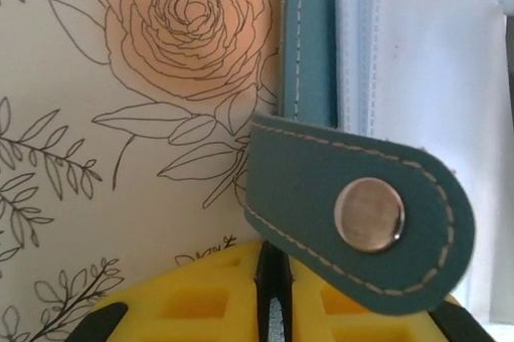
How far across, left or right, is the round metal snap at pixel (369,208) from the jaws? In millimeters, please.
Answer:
Right: 12 mm.
